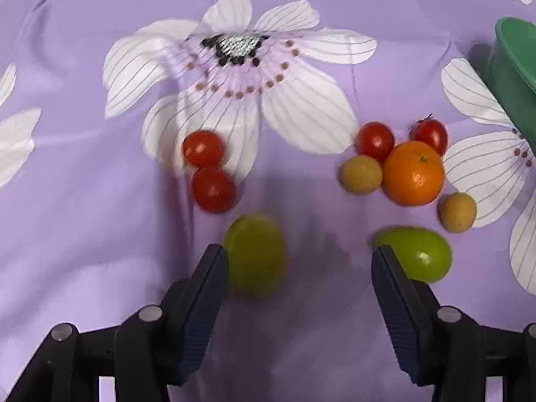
[request] Give your best guess for how wide the yellow fruit @ (362, 172) is. Reply in plain English.
[reply] In reality, the yellow fruit @ (362, 172) is 2.7cm wide.
[request] From the camera, how far is the green fruit @ (423, 253)? Reply in plain English.
[reply] The green fruit @ (423, 253) lies at roughly 16.2cm from the camera.
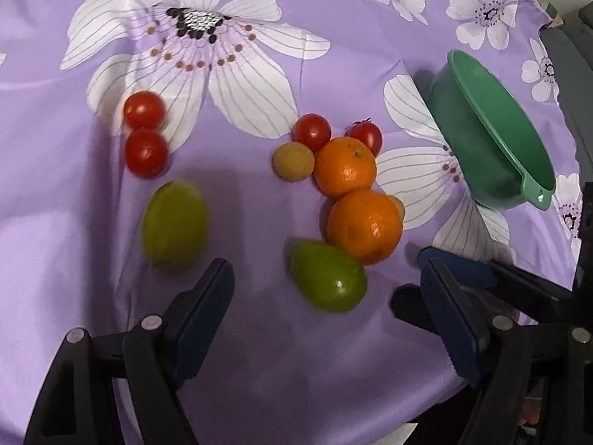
[request] Give your best guess for how wide the green fruit @ (332, 280) is. Reply in plain English.
[reply] In reality, the green fruit @ (332, 280) is 4.3cm wide.
[request] From the camera, how far is the yellow fruit @ (292, 161)? Reply in plain English.
[reply] The yellow fruit @ (292, 161) lies at roughly 18.1cm from the camera.
